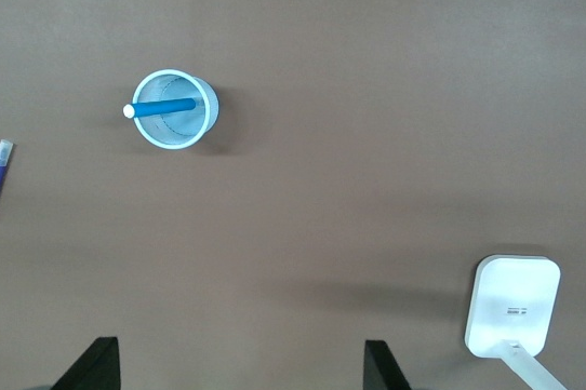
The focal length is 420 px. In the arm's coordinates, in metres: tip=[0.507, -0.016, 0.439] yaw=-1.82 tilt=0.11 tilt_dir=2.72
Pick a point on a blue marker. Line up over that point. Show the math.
Blue marker: at (163, 107)
Spot straight below the gripper: (269, 170)
Offset right in the picture ≈ -0.122 m
Offset up in the picture ≈ 0.091 m
Picture right, in the arm's axes = (cos(yaw), sin(yaw)) = (cos(-1.82), sin(-1.82)) = (-0.247, -0.969)
Picture up, in the arm's axes = (-sin(yaw), cos(yaw)) = (0.969, -0.247)
Move = offset right × picture right + offset up × picture up = -0.122 × (-0.247, -0.969) + 0.091 × (0.969, -0.247) = (0.118, 0.096) m
Goal = tip + move = (0.507, -0.016) + (0.118, 0.096) = (0.625, 0.080) m
Distance to move = √(0.118² + 0.096²) = 0.152 m
Lined up before moving (within 0.02 m)? 0.152 ≥ 0.02, so no
